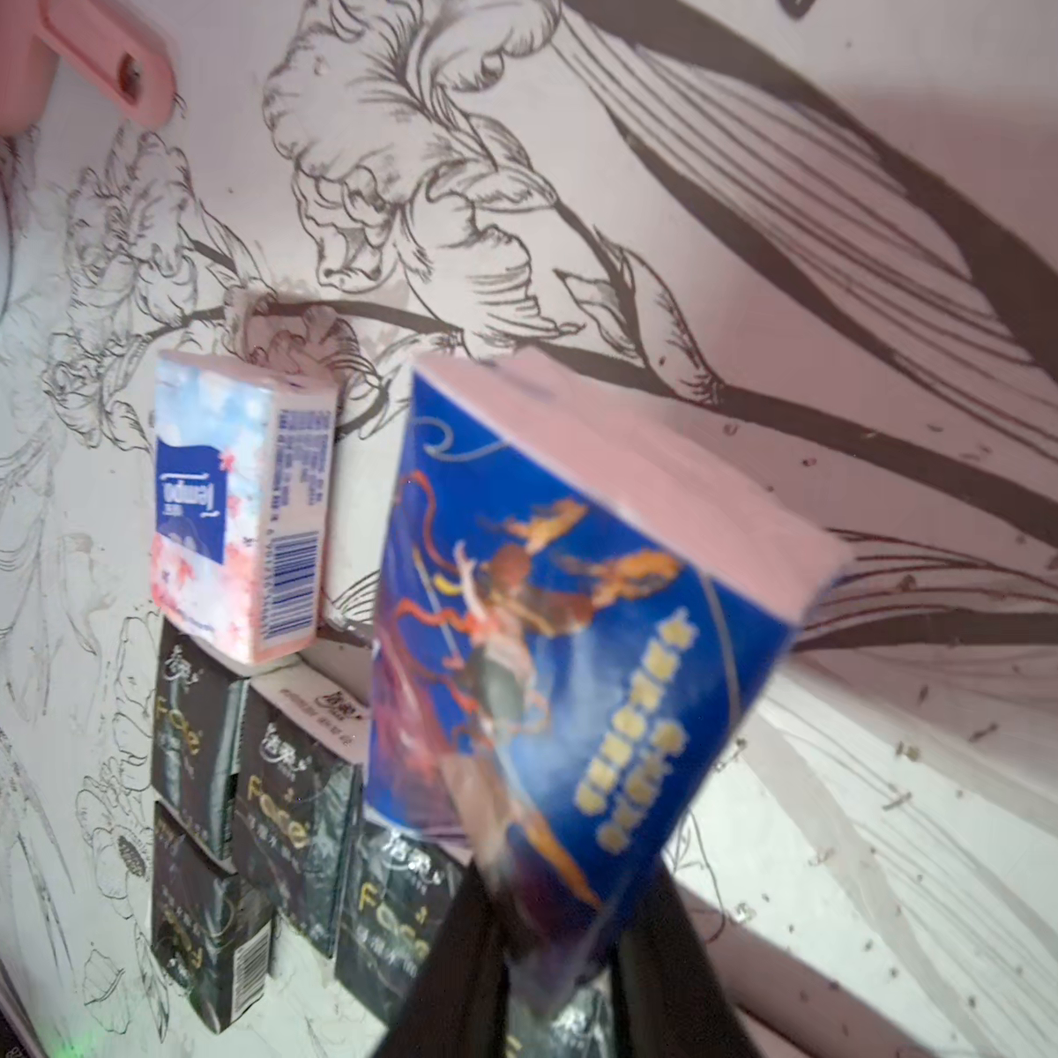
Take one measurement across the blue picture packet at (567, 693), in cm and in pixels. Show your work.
Physical size: about 4.7 cm
Edge pixels: (381, 576), (704, 779)
Apparent size = sqrt((704 - 381)^2 + (779 - 576)^2) = 381 px
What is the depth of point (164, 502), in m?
0.17
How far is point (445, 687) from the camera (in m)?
0.07
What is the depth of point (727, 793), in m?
0.13
